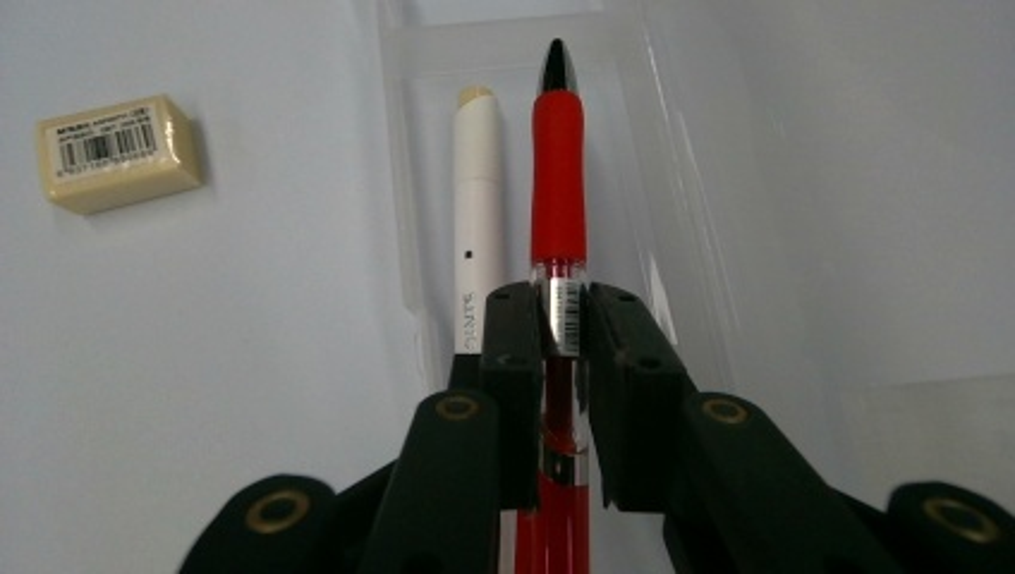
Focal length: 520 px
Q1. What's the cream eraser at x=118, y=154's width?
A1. 2.5 centimeters

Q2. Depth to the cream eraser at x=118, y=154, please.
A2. 13.2 centimeters

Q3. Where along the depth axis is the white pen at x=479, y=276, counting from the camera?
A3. 12.8 centimeters

